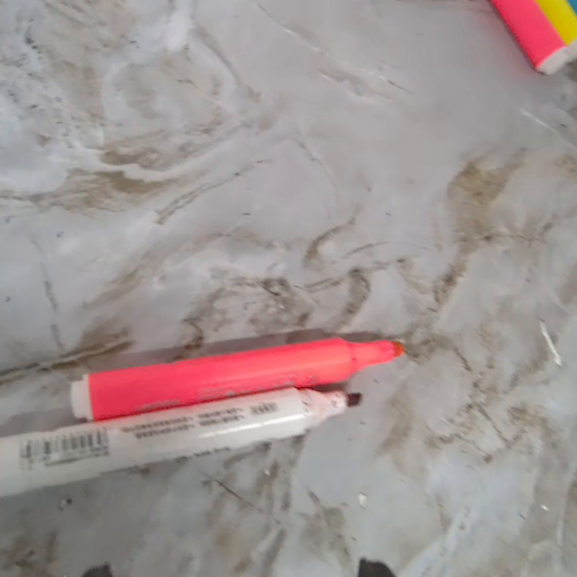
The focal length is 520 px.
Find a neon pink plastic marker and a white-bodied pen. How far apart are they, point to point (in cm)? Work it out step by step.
Neon pink plastic marker: at (130, 391), depth ≈ 17.1 cm
White-bodied pen: at (79, 451), depth ≈ 15.9 cm
Gap in the image plane ≈ 2.0 cm
Depth gap = 17.1 - 15.9 = 1.2 cm
Total distance = √(gap in the image plane² + depth gap²) = √(2.0² + 1.2²) = 2.3 cm
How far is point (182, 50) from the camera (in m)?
0.233
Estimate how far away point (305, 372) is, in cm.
18.7
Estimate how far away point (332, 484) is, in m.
0.188
